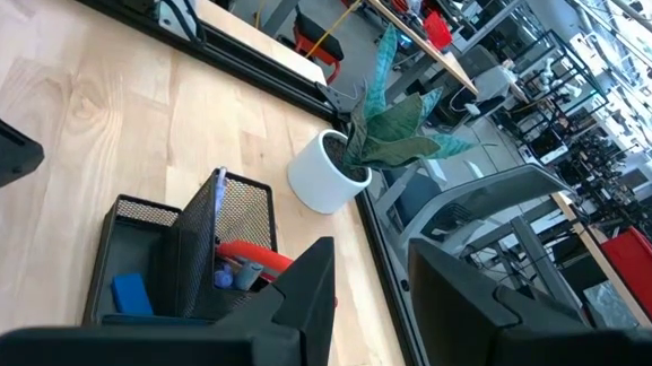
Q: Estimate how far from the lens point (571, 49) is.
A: It's about 437.1 centimetres away.
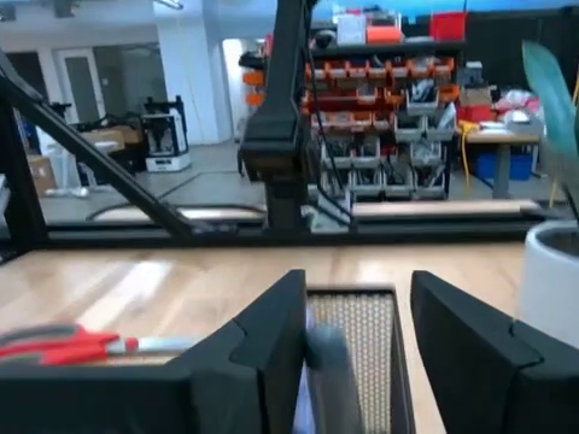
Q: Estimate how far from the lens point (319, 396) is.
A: It's about 9.2 centimetres away.
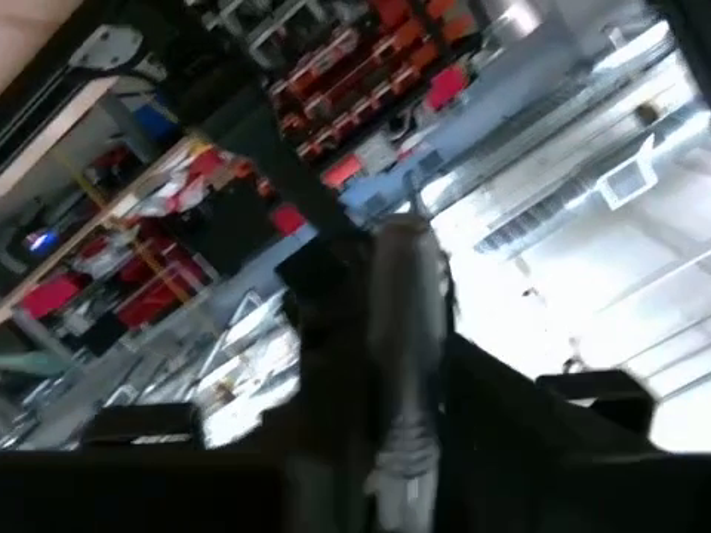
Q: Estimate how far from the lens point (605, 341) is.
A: It's about 297.6 centimetres away.
